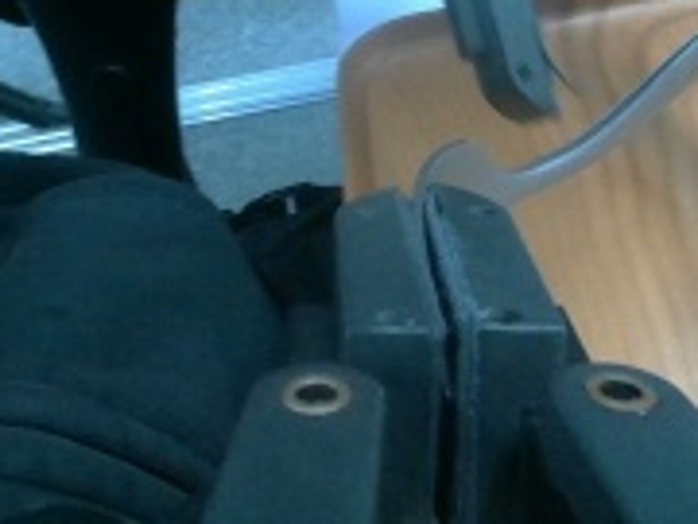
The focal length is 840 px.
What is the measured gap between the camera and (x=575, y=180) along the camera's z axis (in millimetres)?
281

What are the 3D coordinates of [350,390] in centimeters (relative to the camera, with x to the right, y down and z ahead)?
(0.0, 1.1, 7.5)

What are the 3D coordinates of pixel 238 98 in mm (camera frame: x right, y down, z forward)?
(-210, -311, 1585)

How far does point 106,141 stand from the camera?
1.691 feet

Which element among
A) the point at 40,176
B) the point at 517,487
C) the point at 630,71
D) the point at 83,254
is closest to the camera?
the point at 517,487

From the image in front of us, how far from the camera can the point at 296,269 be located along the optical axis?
349 millimetres

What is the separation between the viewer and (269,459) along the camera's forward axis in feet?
0.217

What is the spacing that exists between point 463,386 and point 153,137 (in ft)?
1.521

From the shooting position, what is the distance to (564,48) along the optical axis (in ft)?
1.066

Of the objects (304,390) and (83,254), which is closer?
(304,390)

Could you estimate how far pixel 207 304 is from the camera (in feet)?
0.912

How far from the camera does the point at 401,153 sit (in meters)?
0.306

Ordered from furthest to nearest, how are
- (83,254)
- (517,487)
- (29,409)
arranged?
(83,254) > (29,409) > (517,487)

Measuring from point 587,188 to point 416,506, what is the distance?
213 millimetres

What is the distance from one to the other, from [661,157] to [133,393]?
184 mm

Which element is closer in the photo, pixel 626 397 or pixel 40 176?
pixel 626 397

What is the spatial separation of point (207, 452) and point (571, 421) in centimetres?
17.2

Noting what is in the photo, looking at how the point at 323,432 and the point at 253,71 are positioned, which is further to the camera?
the point at 253,71

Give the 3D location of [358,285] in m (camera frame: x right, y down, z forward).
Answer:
(0.001, 0.002, 0.091)

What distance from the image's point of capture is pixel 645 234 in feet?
0.860

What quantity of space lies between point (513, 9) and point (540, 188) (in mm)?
85

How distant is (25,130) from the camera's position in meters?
1.698

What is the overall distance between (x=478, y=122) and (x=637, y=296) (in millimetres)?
94
